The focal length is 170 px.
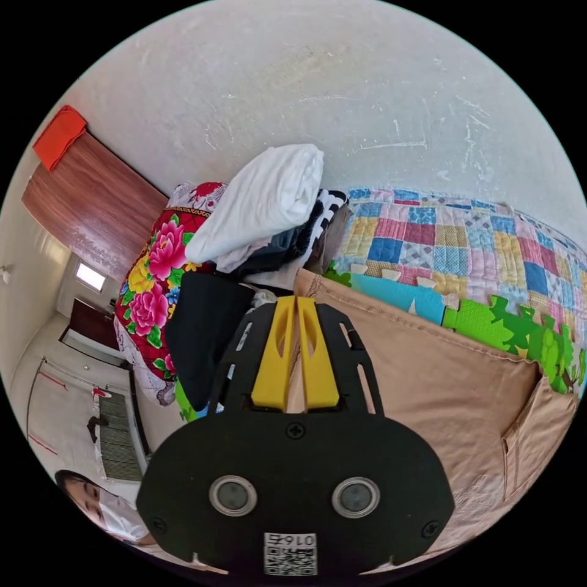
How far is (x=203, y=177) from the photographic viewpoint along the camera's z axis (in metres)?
0.902

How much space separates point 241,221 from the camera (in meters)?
0.374

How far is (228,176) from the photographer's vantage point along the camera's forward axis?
83.8 centimetres

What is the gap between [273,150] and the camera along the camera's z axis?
41.8cm

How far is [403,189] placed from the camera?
1.640 feet

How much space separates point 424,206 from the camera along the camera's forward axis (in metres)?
0.454

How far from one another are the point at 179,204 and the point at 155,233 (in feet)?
0.873

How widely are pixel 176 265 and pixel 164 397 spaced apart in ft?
2.381

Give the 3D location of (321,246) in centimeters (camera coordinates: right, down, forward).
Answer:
(8.7, -16.9, 53.7)

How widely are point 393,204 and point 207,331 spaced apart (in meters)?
0.738

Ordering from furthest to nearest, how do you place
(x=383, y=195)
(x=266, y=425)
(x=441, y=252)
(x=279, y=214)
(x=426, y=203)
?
(x=383, y=195) → (x=426, y=203) → (x=441, y=252) → (x=279, y=214) → (x=266, y=425)

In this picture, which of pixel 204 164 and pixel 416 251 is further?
pixel 204 164

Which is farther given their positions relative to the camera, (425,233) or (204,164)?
(204,164)

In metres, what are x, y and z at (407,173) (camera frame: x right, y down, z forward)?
(0.399, -0.443, 0.433)

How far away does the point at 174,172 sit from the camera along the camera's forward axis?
0.895m

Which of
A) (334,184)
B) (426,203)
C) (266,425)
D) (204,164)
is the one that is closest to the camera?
(266,425)

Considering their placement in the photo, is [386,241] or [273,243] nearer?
[273,243]

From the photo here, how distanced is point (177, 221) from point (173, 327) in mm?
631

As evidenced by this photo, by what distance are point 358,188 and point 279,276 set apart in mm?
517

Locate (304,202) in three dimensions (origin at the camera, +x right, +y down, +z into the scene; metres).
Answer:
(0.022, -0.214, 0.349)

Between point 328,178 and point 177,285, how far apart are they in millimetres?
886

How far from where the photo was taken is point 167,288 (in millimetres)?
767

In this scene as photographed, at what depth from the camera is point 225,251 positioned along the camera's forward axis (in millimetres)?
462
